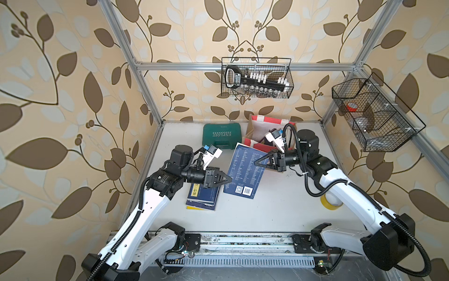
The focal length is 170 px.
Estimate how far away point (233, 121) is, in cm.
125.8
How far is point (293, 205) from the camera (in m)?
0.85
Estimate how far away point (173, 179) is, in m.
0.50
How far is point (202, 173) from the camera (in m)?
0.57
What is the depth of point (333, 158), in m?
1.03
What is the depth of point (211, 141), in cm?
105.8
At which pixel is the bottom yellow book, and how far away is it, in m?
(192, 207), 0.840 m
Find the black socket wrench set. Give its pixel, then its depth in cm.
(237, 78), 86.7 cm
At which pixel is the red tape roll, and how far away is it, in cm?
(351, 106), 81.5 cm
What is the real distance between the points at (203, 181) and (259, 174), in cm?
20.9
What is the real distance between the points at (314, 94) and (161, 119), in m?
1.05
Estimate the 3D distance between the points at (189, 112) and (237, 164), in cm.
70.7
